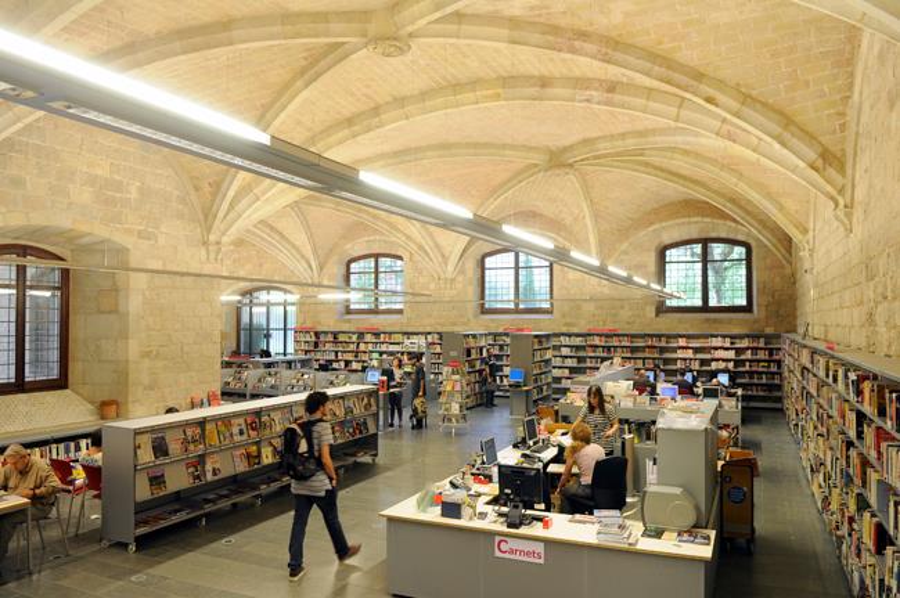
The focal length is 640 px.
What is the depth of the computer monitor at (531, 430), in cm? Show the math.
Opposite edges: (527, 417), (529, 444)
Actual size ~ 34.7 cm
Apparent size = sqrt((529 - 527)**2 + (444 - 417)**2) = 27 px
Depth = focal length * actual size / apparent size = 640 * 34.7 / 27 = 822.5 cm
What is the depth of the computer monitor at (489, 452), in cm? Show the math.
Opposite edges: (486, 438), (491, 464)
Actual size ~ 28.6 cm
Apparent size = sqrt((491 - 486)**2 + (464 - 438)**2) = 26 px
Depth = focal length * actual size / apparent size = 640 * 28.6 / 26 = 704.0 cm
